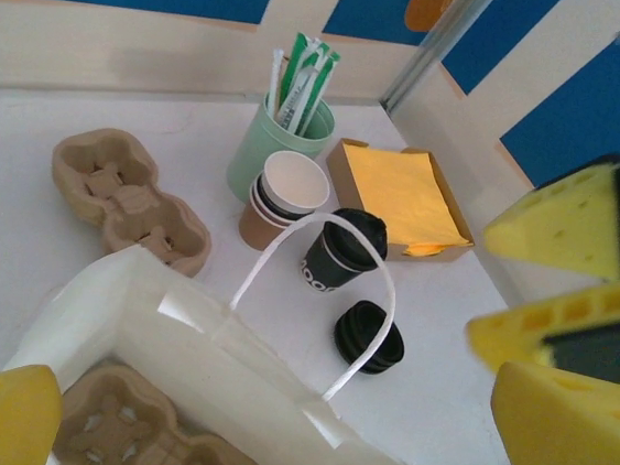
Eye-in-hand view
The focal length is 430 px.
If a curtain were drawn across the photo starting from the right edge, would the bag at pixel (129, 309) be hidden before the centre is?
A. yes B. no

B

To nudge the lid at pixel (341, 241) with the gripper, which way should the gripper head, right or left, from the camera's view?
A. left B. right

B

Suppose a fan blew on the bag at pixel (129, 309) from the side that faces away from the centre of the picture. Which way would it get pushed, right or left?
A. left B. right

B

